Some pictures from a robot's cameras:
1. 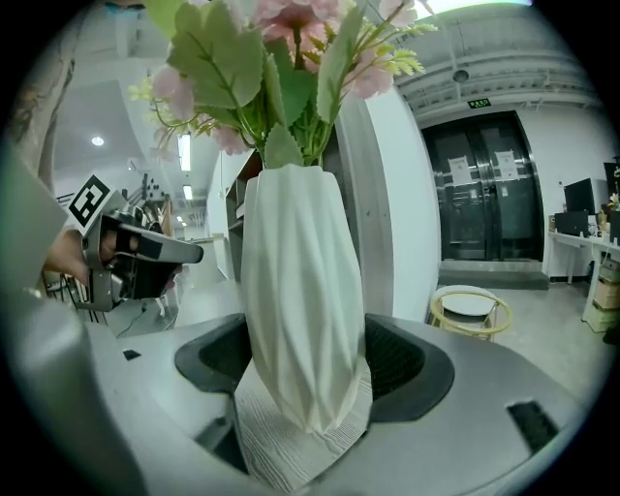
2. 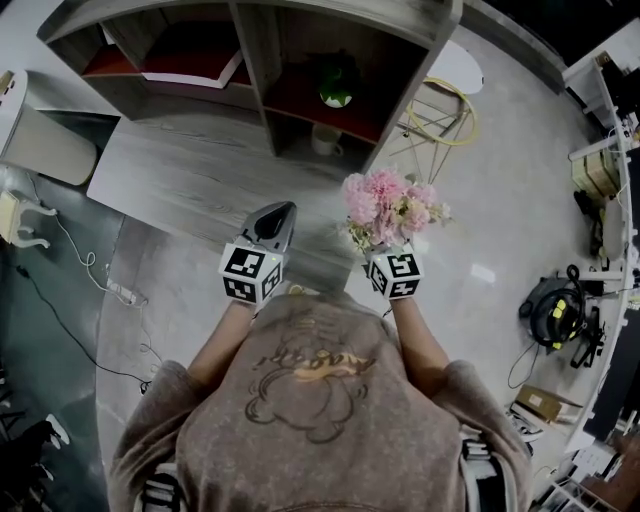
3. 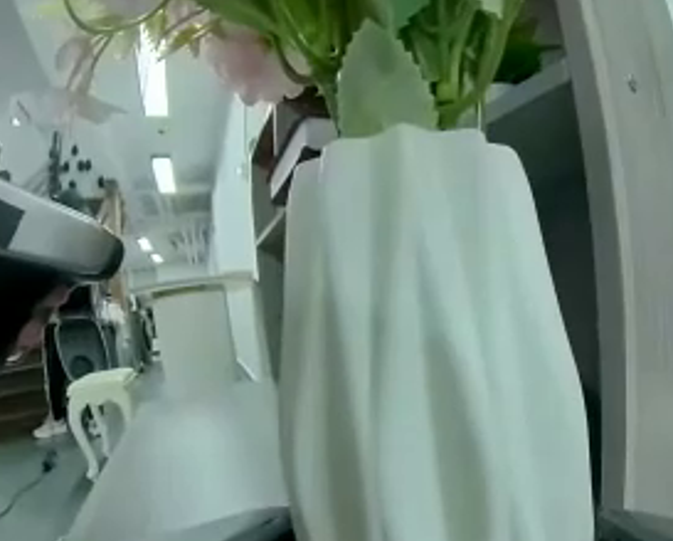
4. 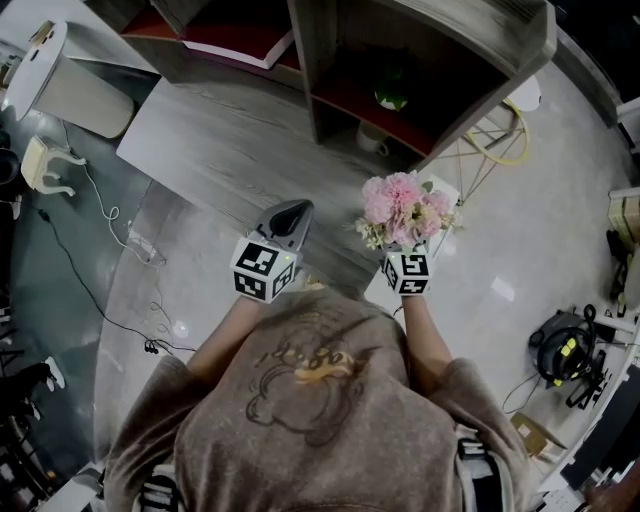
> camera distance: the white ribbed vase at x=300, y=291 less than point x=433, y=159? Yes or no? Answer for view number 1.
Yes.
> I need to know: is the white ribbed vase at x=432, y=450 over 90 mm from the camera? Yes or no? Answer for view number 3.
No.
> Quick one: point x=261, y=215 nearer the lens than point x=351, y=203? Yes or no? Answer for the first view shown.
Yes.
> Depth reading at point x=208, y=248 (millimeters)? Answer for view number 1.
The distance from the camera to point x=208, y=248 is 1365 mm.
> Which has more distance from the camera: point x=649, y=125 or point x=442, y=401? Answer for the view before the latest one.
Given point x=442, y=401 and point x=649, y=125, the farther one from the lens is point x=649, y=125.
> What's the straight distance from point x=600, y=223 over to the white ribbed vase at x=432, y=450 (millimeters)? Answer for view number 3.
Going straight from point x=600, y=223 to the white ribbed vase at x=432, y=450 covers 118 mm.
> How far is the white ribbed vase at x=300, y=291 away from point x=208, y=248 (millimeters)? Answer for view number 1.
From the white ribbed vase at x=300, y=291 to point x=208, y=248 it is 1688 mm.
